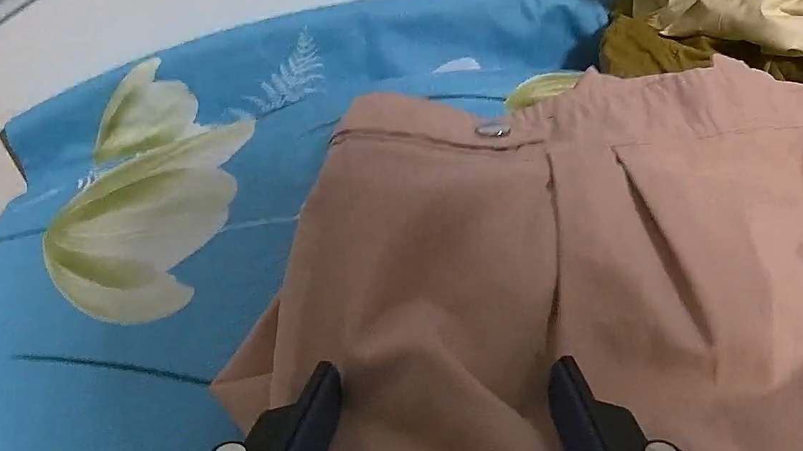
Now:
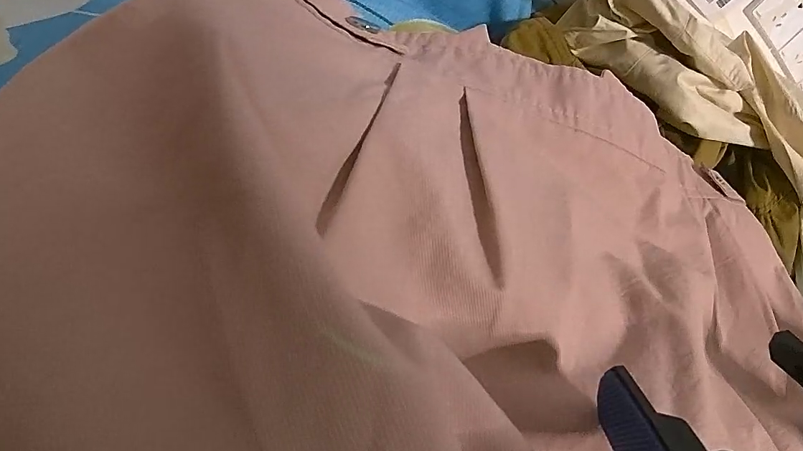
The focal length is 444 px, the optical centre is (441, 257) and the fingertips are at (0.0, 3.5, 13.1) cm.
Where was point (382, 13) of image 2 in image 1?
[490, 94]
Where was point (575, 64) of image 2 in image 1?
[677, 55]
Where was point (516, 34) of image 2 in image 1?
[609, 47]
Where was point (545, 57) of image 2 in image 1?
[647, 57]
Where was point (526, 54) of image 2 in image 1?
[635, 71]
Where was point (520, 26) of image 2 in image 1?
[608, 37]
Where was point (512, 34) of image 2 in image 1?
[605, 47]
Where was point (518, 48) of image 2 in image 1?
[620, 61]
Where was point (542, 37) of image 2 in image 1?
[632, 37]
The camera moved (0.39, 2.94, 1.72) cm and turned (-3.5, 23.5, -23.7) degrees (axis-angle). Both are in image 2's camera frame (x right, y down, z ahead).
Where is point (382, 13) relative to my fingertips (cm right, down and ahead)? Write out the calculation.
Same point in image 1: (490, 94)
Lens distortion: too large to triangulate
Depth ≈ 27.0 cm
Right of the camera ≈ -4.1 cm
Down from the camera ≈ -16.8 cm
Offset = (right, down, depth) − fingertips = (-4.1, -16.8, 27.0) − (0.0, 3.5, 13.1) = (-4.1, -20.3, 13.9) cm
Would the fingertips close on that exact spot? no
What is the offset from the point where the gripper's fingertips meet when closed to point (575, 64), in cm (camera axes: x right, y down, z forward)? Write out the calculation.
Same point in image 1: (677, 55)
Lens distortion: too large to triangulate
Depth ≈ 29.4 cm
Right of the camera ≈ 9.9 cm
Down from the camera ≈ -14.3 cm
Offset = (right, down, depth) − fingertips = (9.9, -14.3, 29.4) − (0.0, 3.5, 13.1) = (9.9, -17.8, 16.3) cm
Would the fingertips close on that exact spot? no
